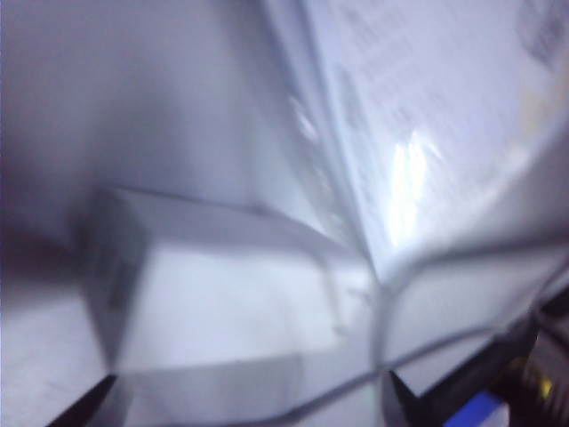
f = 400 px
1. distance camera point (79,302)
Options: 39.0 cm | 21.4 cm | 71.2 cm | 11.7 cm
11.7 cm
2. For this image, determine the depth of point (273,25).
Options: 4.9 cm | 7.5 cm | 11.5 cm | 3.2 cm
11.5 cm
3. Check: point (484,101) nearer than 40 cm to camera?
Options: Yes | No
Yes
4. distance from camera to point (12,255)?
Options: 10.3 cm | 18.7 cm
10.3 cm
